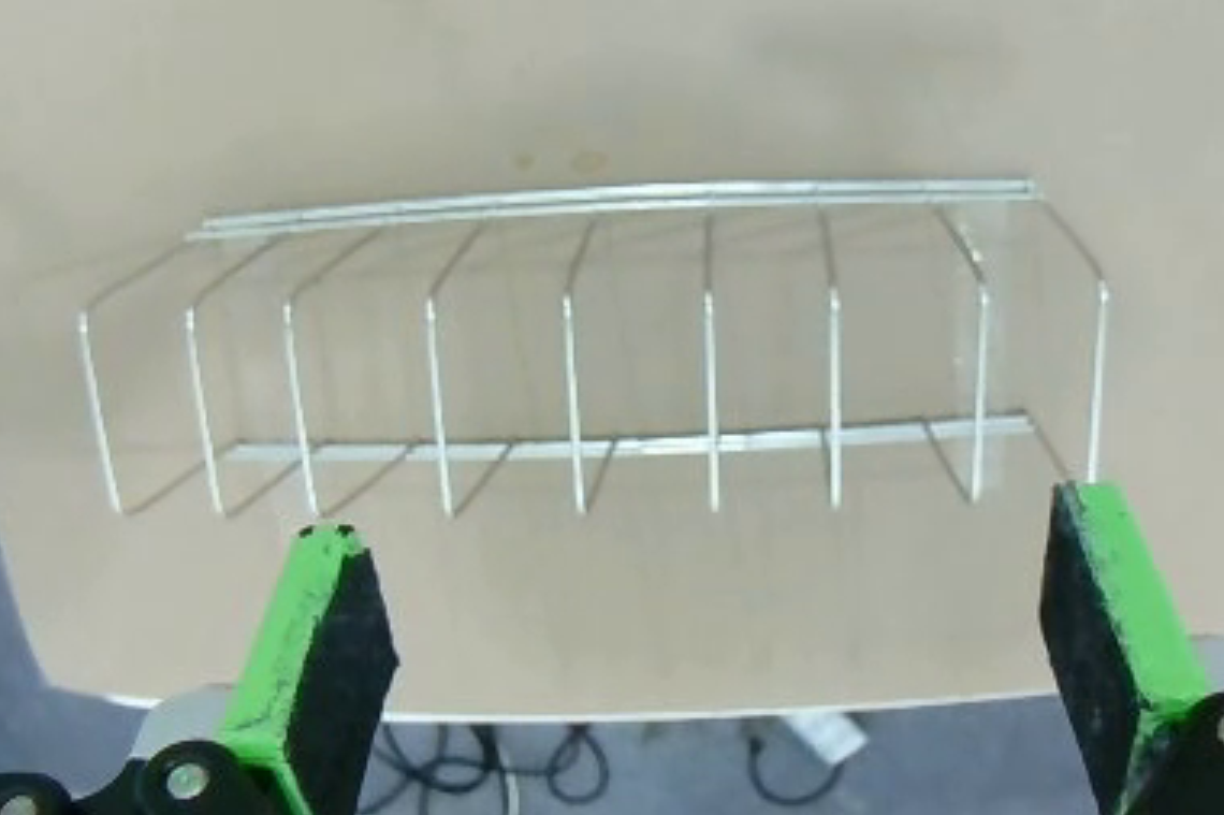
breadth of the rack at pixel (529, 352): 5 inches
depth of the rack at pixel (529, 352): 16 inches
